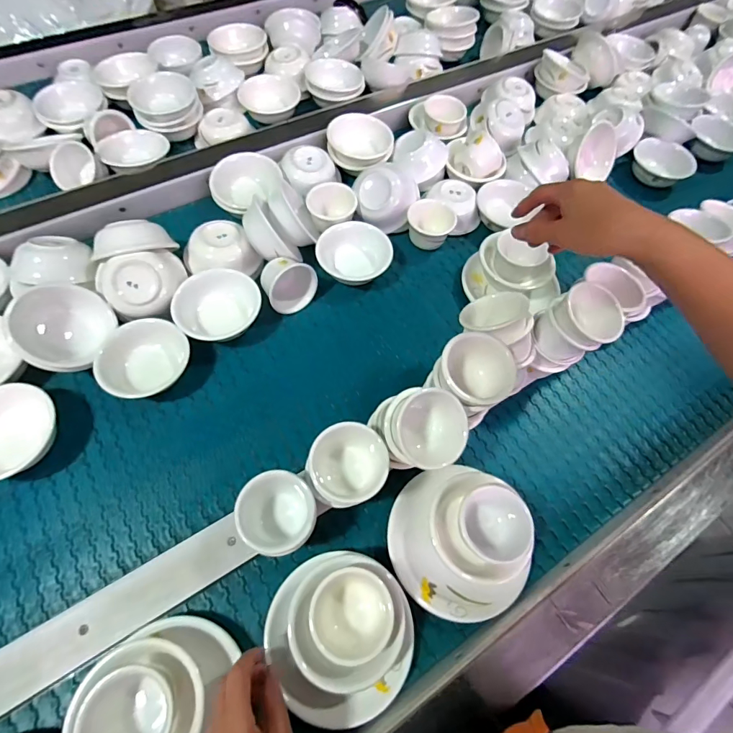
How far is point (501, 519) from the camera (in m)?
0.446
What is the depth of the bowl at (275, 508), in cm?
42.3
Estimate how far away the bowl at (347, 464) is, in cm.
41.6
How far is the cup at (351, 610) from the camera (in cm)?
40.2
